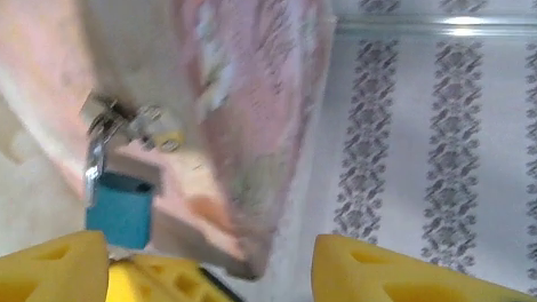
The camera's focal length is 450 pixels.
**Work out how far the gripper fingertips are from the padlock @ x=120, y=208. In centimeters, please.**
7.4 centimetres

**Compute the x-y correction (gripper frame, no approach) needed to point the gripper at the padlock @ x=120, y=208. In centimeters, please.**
3.2 centimetres left, 3.6 centimetres down

